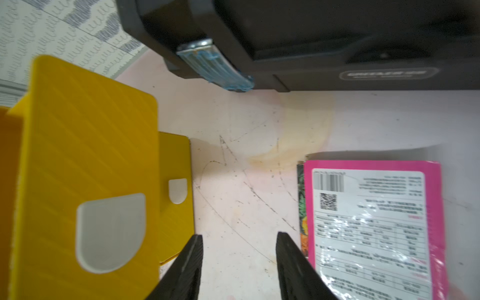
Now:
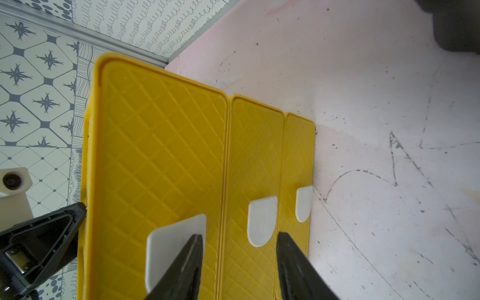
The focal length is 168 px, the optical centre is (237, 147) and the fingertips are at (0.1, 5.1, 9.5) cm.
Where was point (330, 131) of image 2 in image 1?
[196, 140]
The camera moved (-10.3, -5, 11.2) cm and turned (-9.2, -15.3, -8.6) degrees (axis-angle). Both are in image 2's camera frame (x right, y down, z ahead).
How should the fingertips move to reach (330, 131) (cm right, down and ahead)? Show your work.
In image 1: (196, 140)
Lens distortion: small
Without the rotation = (196, 140) rotated by (9.2, 15.3, 8.6) degrees = (245, 110)
Parallax in x = 245 - 330 = -85 px
Pixels from centre = 245 - 237 = 8 px
Depth = (focal length * move right - pixels from centre * move ahead) / parallax = (168 * (-10.3) - 8 * 11.2) / (-85) = (-1730.4 - 89.6) / (-85) = -1820 / (-85) = 21.4 cm
Right of the camera = (x - centre x) * depth / focal length = (330 - 237) * 21.4 / 168 = 11.8 cm
Down from the camera = (y - centre y) * depth / focal length = (131 - 147) * 21.4 / 168 = -2.0 cm
Offset = (right, down, depth) - fingertips = (11.8, -2.0, 21.4) - (0.1, 5.1, 9.5) = (11.7, -7.1, 11.9) cm
Would closing now pinch that exact spot? no
